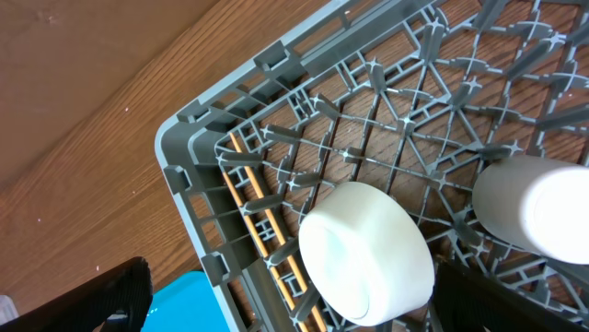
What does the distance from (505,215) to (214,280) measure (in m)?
0.24

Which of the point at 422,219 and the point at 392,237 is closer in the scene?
the point at 392,237

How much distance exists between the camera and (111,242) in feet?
1.50

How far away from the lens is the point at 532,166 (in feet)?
0.64

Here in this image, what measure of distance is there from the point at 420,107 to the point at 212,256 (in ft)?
0.82

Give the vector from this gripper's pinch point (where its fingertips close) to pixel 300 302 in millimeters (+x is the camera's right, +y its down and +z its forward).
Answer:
(8, 94, 185)

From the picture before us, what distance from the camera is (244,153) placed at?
1.075 feet

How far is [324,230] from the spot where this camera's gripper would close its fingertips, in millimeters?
137

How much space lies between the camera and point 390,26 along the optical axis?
0.29 m

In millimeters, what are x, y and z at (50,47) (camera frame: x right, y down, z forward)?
(-275, -133, 337)

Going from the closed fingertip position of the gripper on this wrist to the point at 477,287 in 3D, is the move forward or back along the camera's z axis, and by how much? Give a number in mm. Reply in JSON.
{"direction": "back", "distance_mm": 21}

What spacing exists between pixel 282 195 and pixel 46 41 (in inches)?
12.33

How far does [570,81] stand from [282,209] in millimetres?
290

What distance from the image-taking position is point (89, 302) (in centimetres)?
6.7

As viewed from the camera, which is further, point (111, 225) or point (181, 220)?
point (111, 225)

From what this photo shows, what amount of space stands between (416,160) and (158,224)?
35.0cm

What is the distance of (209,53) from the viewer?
39.4cm

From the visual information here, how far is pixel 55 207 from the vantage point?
0.50 m

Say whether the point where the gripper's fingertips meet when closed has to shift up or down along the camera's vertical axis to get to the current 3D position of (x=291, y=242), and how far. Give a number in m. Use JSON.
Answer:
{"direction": "down", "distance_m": 0.045}

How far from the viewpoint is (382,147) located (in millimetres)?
312

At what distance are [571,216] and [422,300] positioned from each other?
10.8cm

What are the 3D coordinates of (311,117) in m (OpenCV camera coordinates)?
(0.022, -0.052, 0.328)

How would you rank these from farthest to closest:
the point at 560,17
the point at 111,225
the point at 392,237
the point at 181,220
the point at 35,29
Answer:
the point at 111,225
the point at 181,220
the point at 35,29
the point at 560,17
the point at 392,237

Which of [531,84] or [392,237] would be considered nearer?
[392,237]

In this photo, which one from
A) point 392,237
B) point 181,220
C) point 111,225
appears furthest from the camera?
point 111,225

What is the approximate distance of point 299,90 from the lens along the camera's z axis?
0.33 meters

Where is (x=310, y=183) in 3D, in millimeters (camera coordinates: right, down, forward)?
(18, 18, 292)
